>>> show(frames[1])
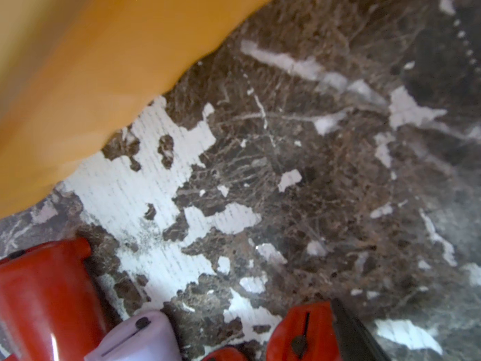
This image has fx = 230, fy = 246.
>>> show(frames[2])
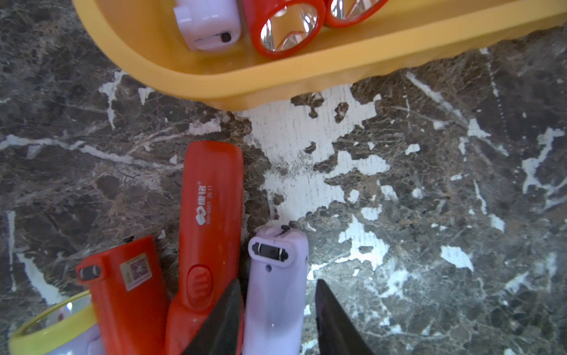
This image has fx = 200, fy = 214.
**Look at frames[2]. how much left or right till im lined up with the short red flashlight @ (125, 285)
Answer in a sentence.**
Seen from the wrist camera, the short red flashlight @ (125, 285) is offset from the fingertips by 86 mm to the left.

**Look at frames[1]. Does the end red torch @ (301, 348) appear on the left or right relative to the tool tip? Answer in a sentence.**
In the photo, the end red torch @ (301, 348) is found to the right of the gripper.

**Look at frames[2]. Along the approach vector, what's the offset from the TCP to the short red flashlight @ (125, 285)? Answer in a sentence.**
The axial distance from the jaws to the short red flashlight @ (125, 285) is 12 mm.

